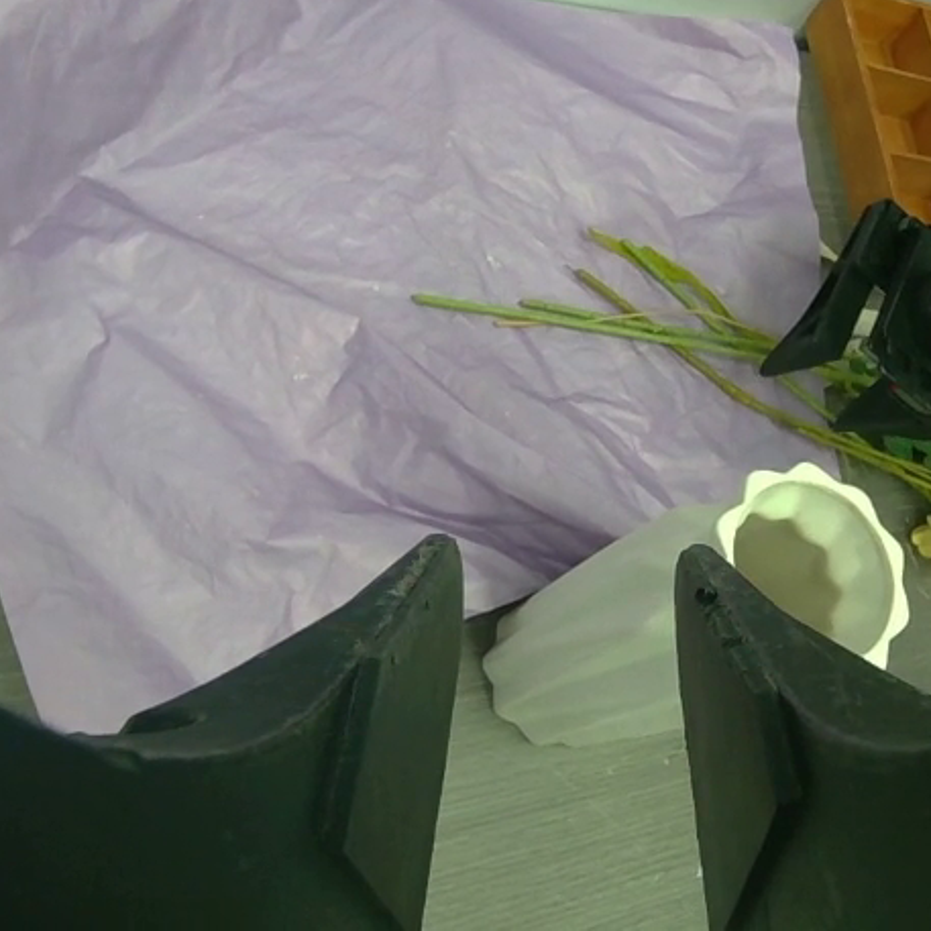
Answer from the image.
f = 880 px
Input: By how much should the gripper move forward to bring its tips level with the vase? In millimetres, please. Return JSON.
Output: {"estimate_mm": 78}
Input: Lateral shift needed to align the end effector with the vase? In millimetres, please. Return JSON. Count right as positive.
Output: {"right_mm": 4}
